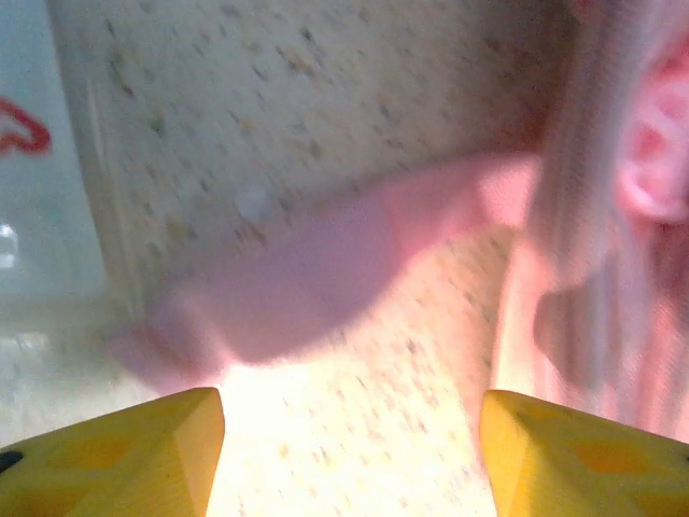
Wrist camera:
<question>Find the distance between the spot at pixel x=353, y=53 and the camera. Tell me briefly.</question>
<answer>3.8 inches or so.</answer>
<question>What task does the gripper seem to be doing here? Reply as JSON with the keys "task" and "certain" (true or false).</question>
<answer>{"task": "reaching toward pink fabric on a speckled surface", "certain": false}</answer>
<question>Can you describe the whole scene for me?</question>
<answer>Two yellow gripper fingers reach over a pale speckled surface, where a pink strip of fabric extends from a bunch of pink, ribbed-looking cloth on the right. On the left is part of a pale, clear-edged item with a red mark on it. Bright light falls on the lower middle of the surface.</answer>
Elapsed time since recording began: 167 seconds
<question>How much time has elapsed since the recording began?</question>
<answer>167 seconds</answer>
<question>How far is the spot at pixel x=180, y=313 from me, looking through this camera? Tell me briefly.</question>
<answer>Maybe 4.0 inches.</answer>
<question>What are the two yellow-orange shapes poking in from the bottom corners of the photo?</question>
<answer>The gripper's fingers</answer>
<question>what is distance of the pink strap at x=323, y=269 to the camera
Tell me briefly.</question>
<answer>4.5 inches, roughly.</answer>
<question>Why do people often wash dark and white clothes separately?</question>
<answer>Dye from dark clothes can run and stain the white ones.</answer>
